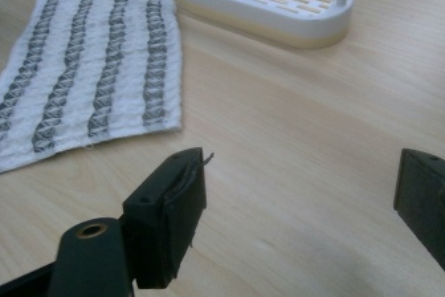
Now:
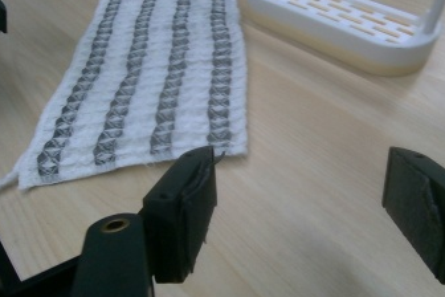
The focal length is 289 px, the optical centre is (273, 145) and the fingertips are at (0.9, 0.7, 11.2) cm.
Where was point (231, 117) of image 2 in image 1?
[165, 97]
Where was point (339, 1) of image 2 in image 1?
out of view
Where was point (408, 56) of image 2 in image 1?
[326, 27]
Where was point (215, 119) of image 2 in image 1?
[150, 101]
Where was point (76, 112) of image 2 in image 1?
[13, 107]
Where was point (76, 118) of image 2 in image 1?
[13, 113]
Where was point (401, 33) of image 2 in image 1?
[322, 9]
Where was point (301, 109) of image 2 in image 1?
[232, 84]
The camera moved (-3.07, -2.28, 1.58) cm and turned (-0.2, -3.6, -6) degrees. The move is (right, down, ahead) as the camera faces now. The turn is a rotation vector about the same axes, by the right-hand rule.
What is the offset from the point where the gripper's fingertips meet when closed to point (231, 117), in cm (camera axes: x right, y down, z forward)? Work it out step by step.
In image 1: (165, 97)
Lens distortion: small
With the camera's turn undone = (165, 97) rotated by (0.2, 3.6, 6) degrees = (191, 87)
Shift in x = 191 - 231 = -40 px
Pixels from centre = 191 - 273 = -82 px
Depth = (focal length × move right - pixels from centre × move ahead) / shift = (289 × (-3.07) - (-82) × 1.58) / (-40) = (-887.23 - (-129.56)) / (-40) = -757.67 / (-40) = 18.9 cm
Right of the camera = (x - centre x) × depth / focal length = (231 - 273) × 18.9 / 289 = -2.7 cm
Down from the camera = (y - centre y) × depth / focal length = (117 - 145) × 18.9 / 289 = -1.8 cm
From the fingertips = (right, down, depth) - fingertips = (-2.7, -1.8, 18.9) - (0.9, 0.7, 11.2) = (-3.6, -2.5, 7.7) cm
If I closed now, would that point be between the fingertips? no
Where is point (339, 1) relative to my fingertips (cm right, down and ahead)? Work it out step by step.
In image 1: out of view, so can't triangulate
Depth ≈ 24.9 cm
Right of the camera = (x - centre x) × depth / focal length = (339 - 273) × 24.9 / 289 = 5.7 cm
Down from the camera = (y - centre y) × depth / focal length = (1 - 145) × 24.9 / 289 = -12.4 cm
From the fingertips = (right, down, depth) - fingertips = (5.7, -12.4, 24.9) - (0.9, 0.7, 11.2) = (4.8, -13.1, 13.7) cm
If I closed now, would that point be between the fingertips? no
